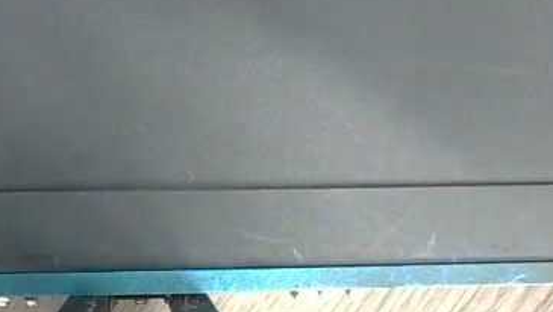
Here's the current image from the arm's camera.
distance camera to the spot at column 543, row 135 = 0.137 m.
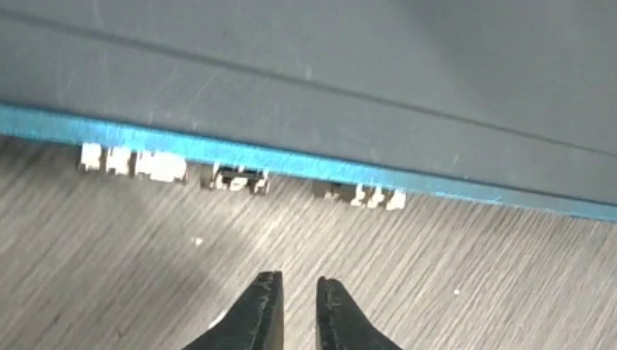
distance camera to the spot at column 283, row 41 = 0.135 m.
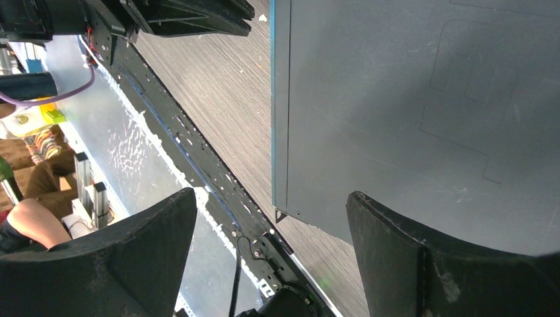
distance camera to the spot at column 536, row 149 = 0.143 m.
